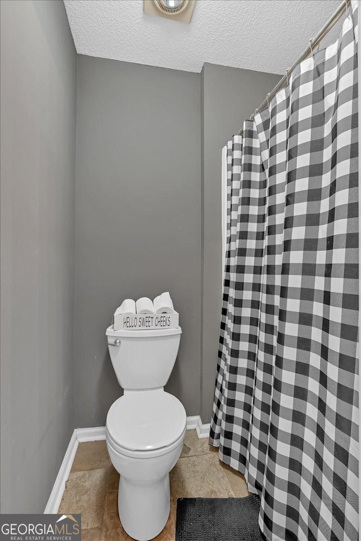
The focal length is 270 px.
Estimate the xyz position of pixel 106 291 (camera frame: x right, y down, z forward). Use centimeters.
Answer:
(-48, 14, 177)

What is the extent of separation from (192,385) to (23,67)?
6.18 ft

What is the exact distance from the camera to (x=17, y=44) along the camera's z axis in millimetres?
877

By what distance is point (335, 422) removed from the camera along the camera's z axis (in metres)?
0.85

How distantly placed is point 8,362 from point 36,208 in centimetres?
58

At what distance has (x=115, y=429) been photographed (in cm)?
116

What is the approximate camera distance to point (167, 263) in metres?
1.84

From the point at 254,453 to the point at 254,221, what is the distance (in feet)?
3.81

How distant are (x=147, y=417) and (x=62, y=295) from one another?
762 mm

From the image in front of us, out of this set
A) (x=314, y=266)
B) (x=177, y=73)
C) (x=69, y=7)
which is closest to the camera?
(x=314, y=266)

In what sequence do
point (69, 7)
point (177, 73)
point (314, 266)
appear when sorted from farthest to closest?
point (177, 73), point (69, 7), point (314, 266)

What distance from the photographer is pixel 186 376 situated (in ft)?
6.10

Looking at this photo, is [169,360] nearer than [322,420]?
No

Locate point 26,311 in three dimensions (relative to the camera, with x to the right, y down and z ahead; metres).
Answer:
(-0.56, 0.15, 0.97)

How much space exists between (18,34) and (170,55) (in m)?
1.15

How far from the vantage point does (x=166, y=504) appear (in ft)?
3.94

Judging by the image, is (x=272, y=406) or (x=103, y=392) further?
(x=103, y=392)

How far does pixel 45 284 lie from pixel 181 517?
122 cm

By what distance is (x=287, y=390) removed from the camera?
40.6 inches

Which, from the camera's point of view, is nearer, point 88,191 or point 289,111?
point 289,111

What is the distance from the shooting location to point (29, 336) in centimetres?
100

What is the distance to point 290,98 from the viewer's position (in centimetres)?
110

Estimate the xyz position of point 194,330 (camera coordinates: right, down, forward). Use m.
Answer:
(0.10, 0.42, 1.87)
